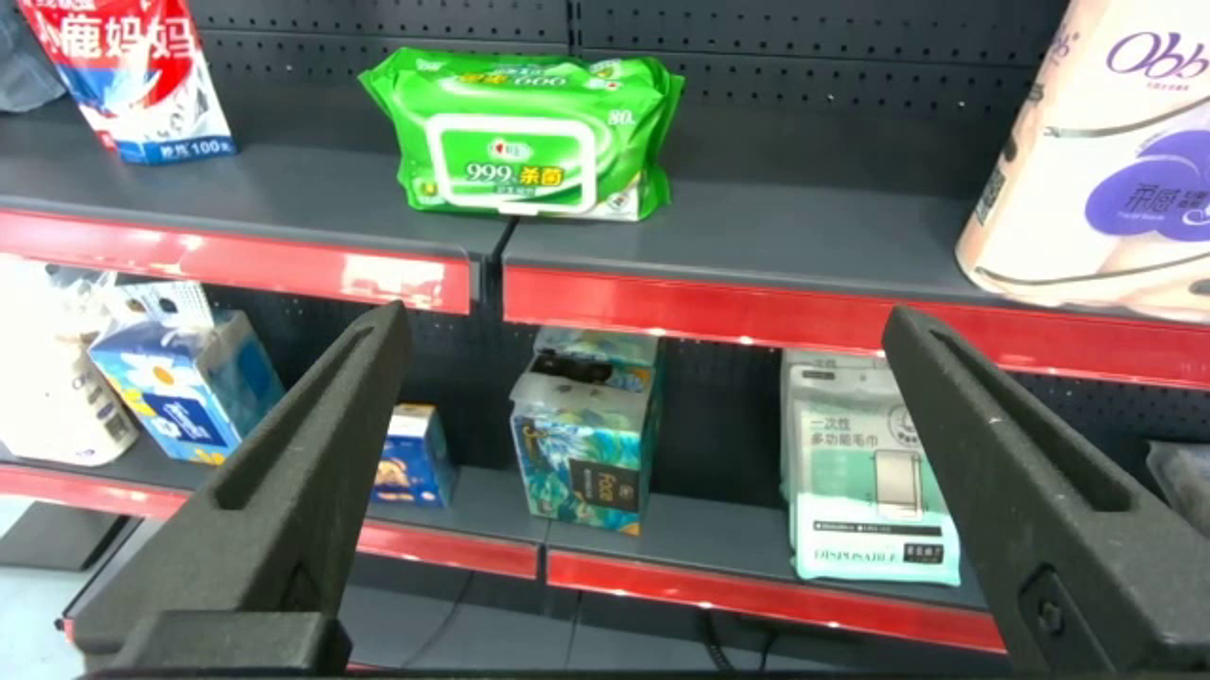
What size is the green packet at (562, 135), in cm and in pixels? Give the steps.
True span ≈ 18.4 cm
Edges: (395, 128), (661, 140)
Span in the image = √((661 - 395)² + (140 - 128)²) = 266 px
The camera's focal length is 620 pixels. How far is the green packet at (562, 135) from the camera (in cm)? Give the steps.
Distance = focal length · true span / span in the image = 620 · 18.4 / 266 = 42.9 cm
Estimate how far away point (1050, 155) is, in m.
0.347
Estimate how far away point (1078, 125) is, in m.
0.329
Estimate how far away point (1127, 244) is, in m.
0.359
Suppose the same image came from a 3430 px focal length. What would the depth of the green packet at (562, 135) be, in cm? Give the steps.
Distance = focal length · true span / span in the image = 3430 · 18.4 / 266 = 237.3 cm
